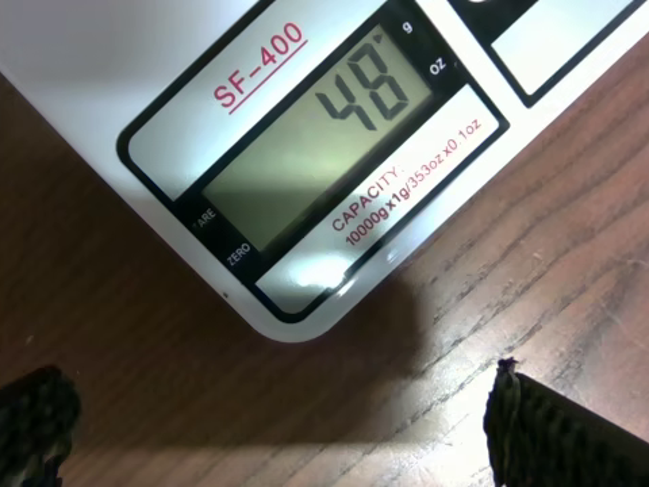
By my estimate, the scale at column 161, row 54 is 3 inches from the camera.
The depth of the spot at column 506, row 252 is 5 inches.
Looking through the camera, the spot at column 426, row 88 is about 4 inches away.
From the camera's viewpoint, the closer of the spot at column 331, row 172 and the spot at column 599, row 131 is the spot at column 331, row 172.
The spot at column 576, row 369 is at a depth of 5 inches.
